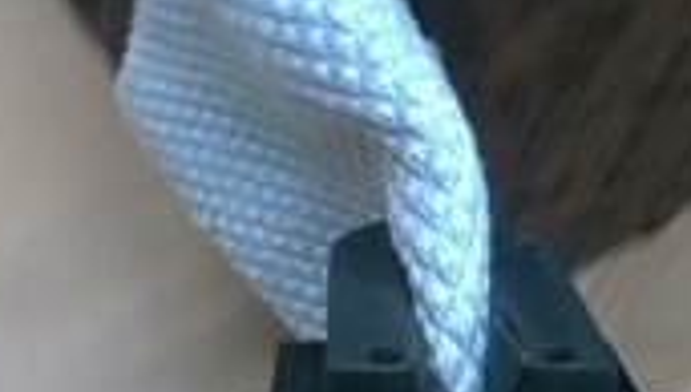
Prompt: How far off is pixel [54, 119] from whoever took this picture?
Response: 22 centimeters

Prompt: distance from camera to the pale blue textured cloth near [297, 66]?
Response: 10 centimeters

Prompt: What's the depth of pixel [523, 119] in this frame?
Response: 14 centimeters

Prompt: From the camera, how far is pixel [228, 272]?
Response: 20 centimeters

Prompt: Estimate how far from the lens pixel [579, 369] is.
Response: 8 centimeters

